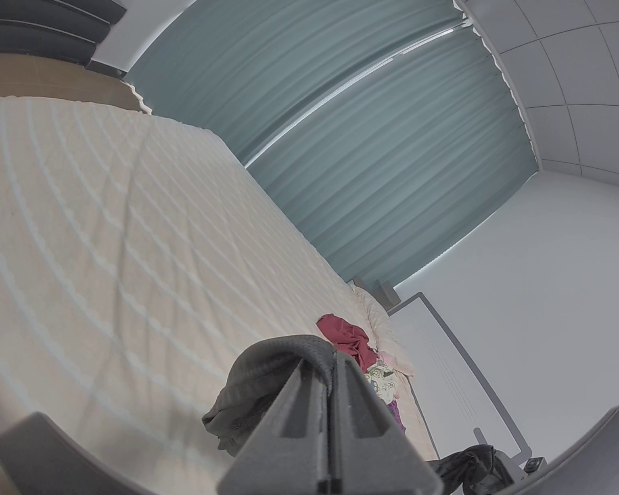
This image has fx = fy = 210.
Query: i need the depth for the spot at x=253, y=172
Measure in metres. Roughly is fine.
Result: Roughly 1.65 metres.
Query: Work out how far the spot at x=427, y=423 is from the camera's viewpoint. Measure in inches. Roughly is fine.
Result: Roughly 34 inches.
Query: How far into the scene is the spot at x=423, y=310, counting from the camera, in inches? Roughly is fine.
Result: Roughly 61 inches.
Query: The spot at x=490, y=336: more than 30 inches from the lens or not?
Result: Yes.
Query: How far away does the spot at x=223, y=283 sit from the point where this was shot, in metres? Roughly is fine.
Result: Roughly 0.52 metres.
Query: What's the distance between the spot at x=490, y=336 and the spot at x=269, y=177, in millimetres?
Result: Roughly 2012 millimetres.
